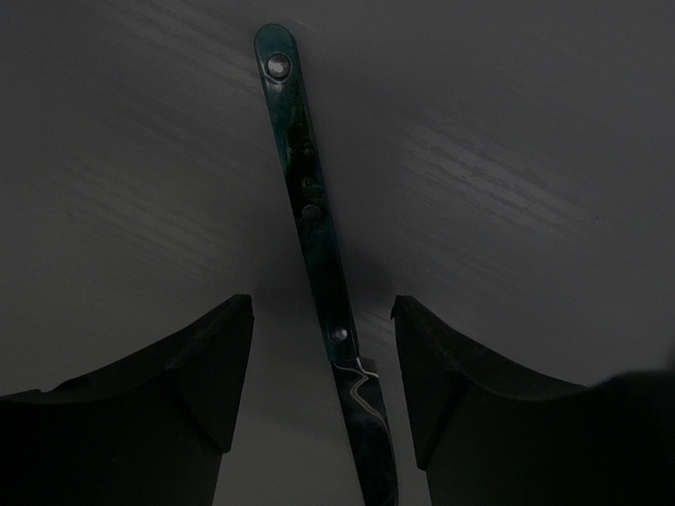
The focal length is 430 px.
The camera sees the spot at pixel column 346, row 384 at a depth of 16 cm.
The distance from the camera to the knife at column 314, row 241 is 14 cm.
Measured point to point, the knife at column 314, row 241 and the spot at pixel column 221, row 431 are 6 cm apart.
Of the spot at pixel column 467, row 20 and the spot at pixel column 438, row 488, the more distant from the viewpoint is the spot at pixel column 467, row 20.
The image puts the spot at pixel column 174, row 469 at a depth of 8 cm.
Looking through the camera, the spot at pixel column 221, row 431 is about 11 cm away.
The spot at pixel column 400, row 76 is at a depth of 13 cm.
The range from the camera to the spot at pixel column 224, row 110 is 13 cm.
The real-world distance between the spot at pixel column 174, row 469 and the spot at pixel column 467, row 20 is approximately 14 cm.
